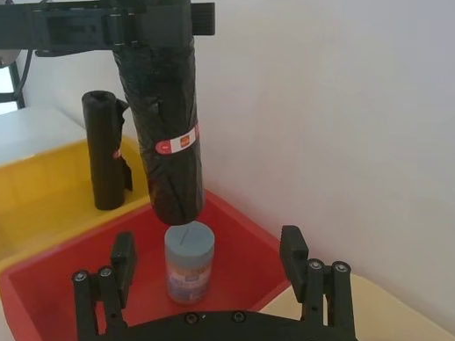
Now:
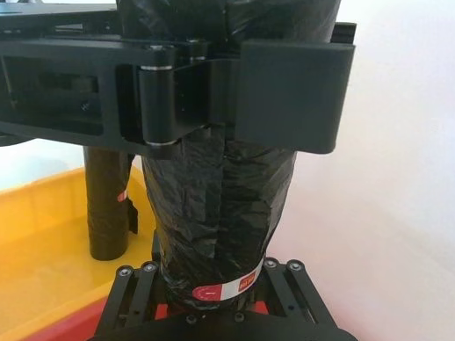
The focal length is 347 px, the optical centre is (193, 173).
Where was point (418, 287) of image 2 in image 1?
[333, 190]
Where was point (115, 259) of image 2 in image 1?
[115, 209]
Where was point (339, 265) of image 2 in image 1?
[283, 187]
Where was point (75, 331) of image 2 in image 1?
[87, 243]
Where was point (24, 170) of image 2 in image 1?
[34, 151]
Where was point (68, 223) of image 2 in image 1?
[75, 186]
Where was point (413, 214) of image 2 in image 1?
[321, 135]
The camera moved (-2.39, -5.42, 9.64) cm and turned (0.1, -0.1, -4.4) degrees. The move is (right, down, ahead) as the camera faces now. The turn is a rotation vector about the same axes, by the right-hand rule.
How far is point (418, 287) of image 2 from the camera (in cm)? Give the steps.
Match in image 1: (333, 190)
Lens distortion: small
Without the rotation = (333, 190) rotated by (-0.1, 0.1, 4.4) degrees = (332, 201)
Disparity in x = 332 - 418 = -86 px
Pixels from centre = 332 - 193 = 139 px
Depth = (focal length * move right - pixels from centre * move ahead) / disparity = (347 * (-2.39) - 139 * 9.64) / (-86) = (-829.33 - 1339.96) / (-86) = -2169.29 / (-86) = 25.2 cm
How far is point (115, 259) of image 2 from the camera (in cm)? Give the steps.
Match in image 1: (115, 209)
Lens distortion: small
Without the rotation = (115, 209) rotated by (-0.1, 0.1, 4.4) degrees = (113, 204)
Disparity in y = 204 - 259 = -55 px
Pixels from centre = 204 - 173 = 31 px
Depth = (focal length * move down - pixels from centre * move ahead) / disparity = (347 * (-5.42) - 31 * 9.64) / (-55) = (-1880.74 - 298.84) / (-55) = -2179.58 / (-55) = 39.6 cm
